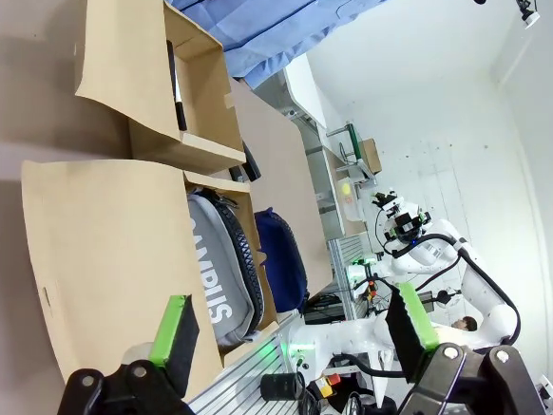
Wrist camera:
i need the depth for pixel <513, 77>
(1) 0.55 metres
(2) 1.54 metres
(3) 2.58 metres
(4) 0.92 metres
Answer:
(3)
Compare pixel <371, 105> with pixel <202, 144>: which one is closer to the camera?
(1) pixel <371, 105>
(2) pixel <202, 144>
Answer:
(2)
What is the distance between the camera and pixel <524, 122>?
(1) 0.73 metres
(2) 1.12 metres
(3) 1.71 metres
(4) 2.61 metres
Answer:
(4)
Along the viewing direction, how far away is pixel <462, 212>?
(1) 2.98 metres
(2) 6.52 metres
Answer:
(1)
